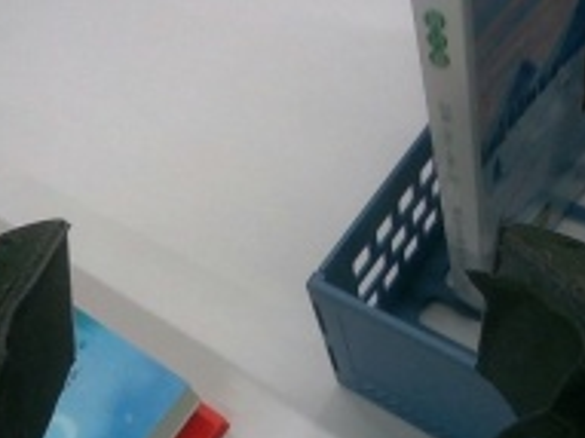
What depth does the camera see the standing book located at 549,19 at? Answer: About 24.3 centimeters from the camera.
Ranking the spot at 81,62 and the spot at 405,408 by distance from the camera, which comes out farther? Answer: That's the spot at 81,62.
Along the viewing direction, how far away is the spot at 427,200? Answer: Its depth is about 30.8 centimeters.
Is the spot at 531,108 further back in the scene than the spot at 280,59? Reply YES or NO. Answer: NO
